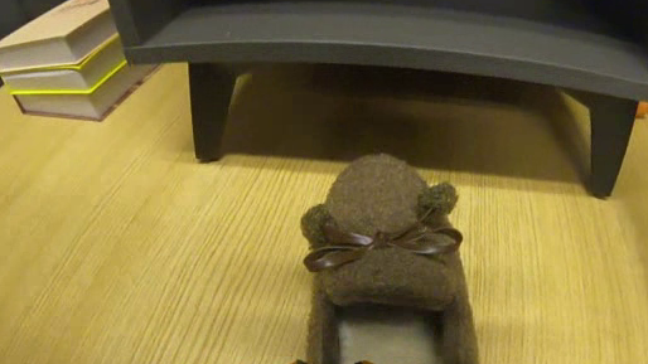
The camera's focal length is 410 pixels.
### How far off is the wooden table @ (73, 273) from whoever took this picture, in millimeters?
~191 mm

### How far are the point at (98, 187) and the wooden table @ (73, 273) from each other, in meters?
~0.079 m

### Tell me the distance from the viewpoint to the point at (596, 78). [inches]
~6.5 in

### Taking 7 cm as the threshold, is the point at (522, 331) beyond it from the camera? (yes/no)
yes

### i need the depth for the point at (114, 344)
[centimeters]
~15.8 cm

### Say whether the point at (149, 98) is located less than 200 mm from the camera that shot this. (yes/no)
no

